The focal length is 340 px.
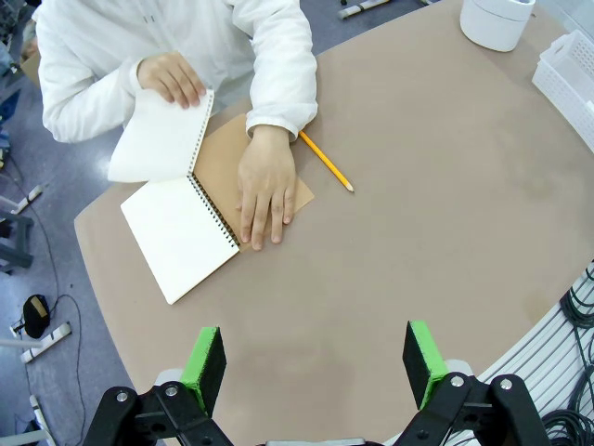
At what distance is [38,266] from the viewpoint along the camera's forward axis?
4.981 ft

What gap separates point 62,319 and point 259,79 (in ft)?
5.42

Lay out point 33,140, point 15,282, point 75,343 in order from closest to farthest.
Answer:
1. point 75,343
2. point 15,282
3. point 33,140

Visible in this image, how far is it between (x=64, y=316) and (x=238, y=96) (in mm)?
1523

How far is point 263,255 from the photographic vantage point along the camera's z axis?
1.613ft

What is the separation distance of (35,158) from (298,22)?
84.92 inches

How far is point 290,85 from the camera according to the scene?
48.5 centimetres

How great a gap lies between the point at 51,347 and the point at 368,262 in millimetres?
1803

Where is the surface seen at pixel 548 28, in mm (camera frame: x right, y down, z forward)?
(600, -477, 533)

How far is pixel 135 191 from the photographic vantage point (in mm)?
556

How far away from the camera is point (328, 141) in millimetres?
524

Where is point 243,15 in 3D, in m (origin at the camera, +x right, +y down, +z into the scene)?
(-0.094, -0.372, 0.502)

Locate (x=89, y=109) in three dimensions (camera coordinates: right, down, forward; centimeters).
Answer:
(-36.7, -21.0, 48.9)

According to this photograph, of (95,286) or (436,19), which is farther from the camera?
(436,19)

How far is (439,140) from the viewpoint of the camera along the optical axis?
0.50 meters

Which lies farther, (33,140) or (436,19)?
(33,140)

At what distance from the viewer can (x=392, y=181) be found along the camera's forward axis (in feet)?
1.61

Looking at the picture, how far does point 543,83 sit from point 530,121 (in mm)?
94

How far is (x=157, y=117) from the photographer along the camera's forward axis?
0.52 meters

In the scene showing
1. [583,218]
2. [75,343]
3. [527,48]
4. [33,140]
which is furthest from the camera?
[33,140]

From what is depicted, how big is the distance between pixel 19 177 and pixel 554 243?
2.67 metres

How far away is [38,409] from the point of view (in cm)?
128.6

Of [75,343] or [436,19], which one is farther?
[75,343]
